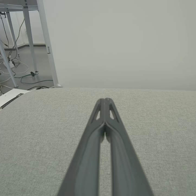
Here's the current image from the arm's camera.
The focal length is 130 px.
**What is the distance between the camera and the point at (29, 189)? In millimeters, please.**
208 mm

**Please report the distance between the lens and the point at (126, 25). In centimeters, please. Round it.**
55 cm

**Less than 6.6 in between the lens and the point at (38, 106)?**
Nope

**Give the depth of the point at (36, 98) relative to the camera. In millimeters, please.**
443 mm

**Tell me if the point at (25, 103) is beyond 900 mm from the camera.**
Nope

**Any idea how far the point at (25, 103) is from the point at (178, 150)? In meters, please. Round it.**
0.43 m

